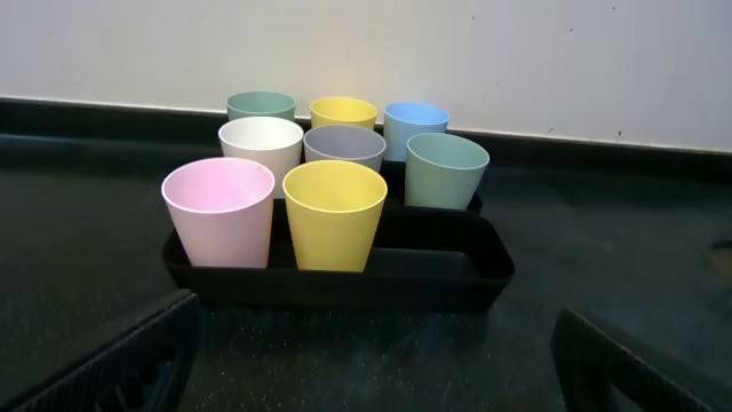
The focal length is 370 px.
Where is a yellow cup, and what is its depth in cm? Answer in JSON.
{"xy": [333, 214], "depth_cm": 23.8}
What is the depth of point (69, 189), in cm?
39.4
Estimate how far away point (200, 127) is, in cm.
48.6
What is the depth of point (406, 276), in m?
0.258
